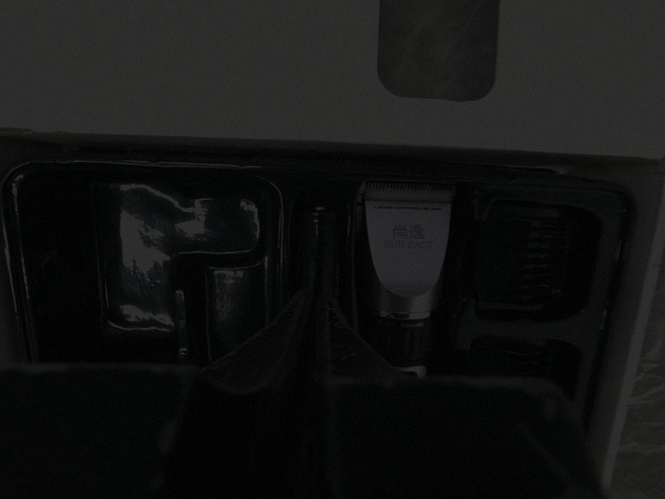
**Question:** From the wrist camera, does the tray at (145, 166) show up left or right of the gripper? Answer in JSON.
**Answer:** {"answer": "left"}

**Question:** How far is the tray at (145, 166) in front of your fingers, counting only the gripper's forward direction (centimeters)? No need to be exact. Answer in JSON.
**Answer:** {"answer_cm": 4}

